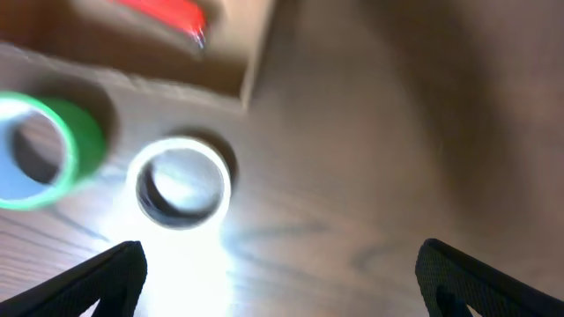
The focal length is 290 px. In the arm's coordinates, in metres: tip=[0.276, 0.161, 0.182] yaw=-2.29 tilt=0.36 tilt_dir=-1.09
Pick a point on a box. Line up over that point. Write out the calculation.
Box: at (86, 38)
Spot straight below the gripper: (254, 174)
Offset right in the picture ≈ -0.148 m
Offset up in the picture ≈ 0.125 m
Picture right, in the arm's axes = (cos(yaw), sin(yaw)) = (cos(-2.29), sin(-2.29)) = (-0.659, -0.752)
Picture up, in the arm's axes = (-sin(yaw), cos(yaw)) = (0.752, -0.659)
Move = offset right · picture right + offset up · picture up = -0.148 · (-0.659, -0.752) + 0.125 · (0.752, -0.659) = (0.192, 0.029) m
Target = tip + move = (0.276, 0.161) + (0.192, 0.029) = (0.468, 0.190) m
Distance to move = √(0.192² + 0.029²) = 0.194 m
Lined up to begin with (within 0.02 m)? 0.194 ≥ 0.02, so no
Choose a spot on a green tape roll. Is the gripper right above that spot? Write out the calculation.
Green tape roll: at (26, 194)
Spot straight below the gripper: (254, 174)
Offset right in the picture ≈ -0.188 m
Offset up in the picture ≈ -0.009 m
Picture right, in the arm's axes = (cos(yaw), sin(yaw)) = (cos(-2.29), sin(-2.29)) = (-0.659, -0.752)
Picture up, in the arm's axes = (-sin(yaw), cos(yaw)) = (0.752, -0.659)
Move = offset right · picture right + offset up · picture up = -0.188 · (-0.659, -0.752) + (-0.009) · (0.752, -0.659) = (0.117, 0.147) m
Target = tip + move = (0.276, 0.161) + (0.117, 0.147) = (0.393, 0.308) m
Distance to move = √(0.117² + 0.147²) = 0.188 m
Lined up (within 0.02 m)? 0.188 ≥ 0.02, so no
